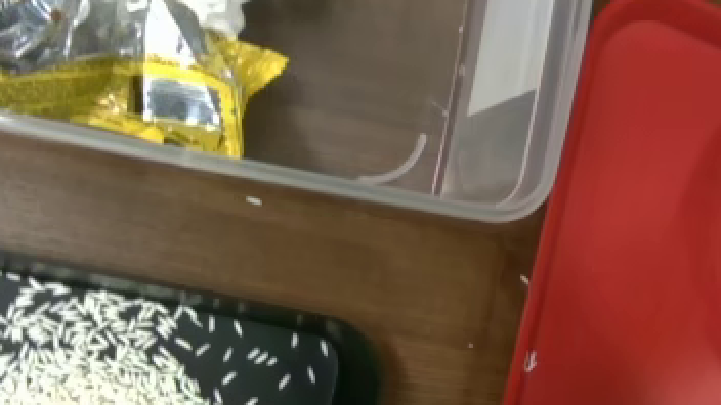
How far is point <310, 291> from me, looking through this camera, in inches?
11.6 in
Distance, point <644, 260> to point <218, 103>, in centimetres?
21.7 cm
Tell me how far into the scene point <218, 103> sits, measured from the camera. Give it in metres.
0.258 m
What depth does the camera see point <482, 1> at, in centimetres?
31.5 cm
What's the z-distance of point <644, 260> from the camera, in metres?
0.324 m
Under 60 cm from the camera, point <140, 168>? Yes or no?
yes
